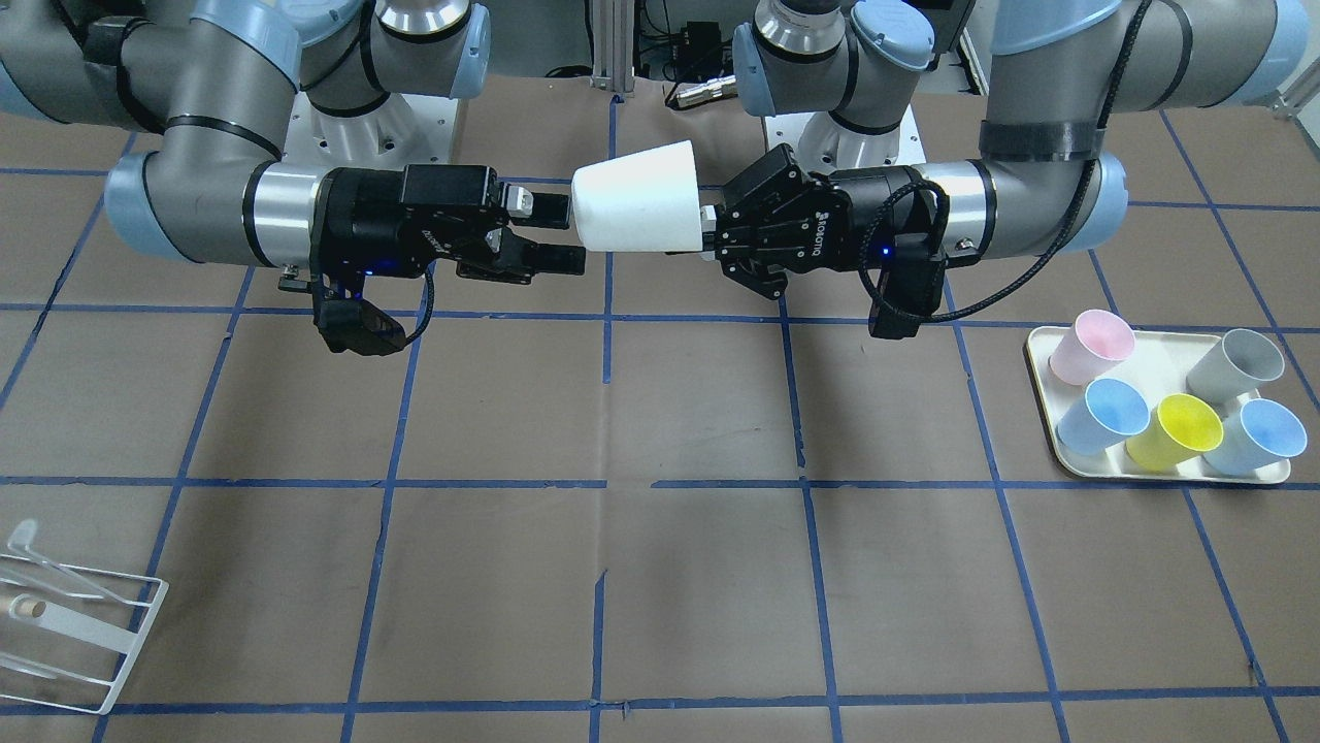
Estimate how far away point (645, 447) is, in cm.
87.4
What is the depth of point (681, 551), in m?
0.82
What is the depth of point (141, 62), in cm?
50.5
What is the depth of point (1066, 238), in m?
0.52
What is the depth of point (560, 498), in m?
0.84
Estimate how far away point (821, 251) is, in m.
0.55
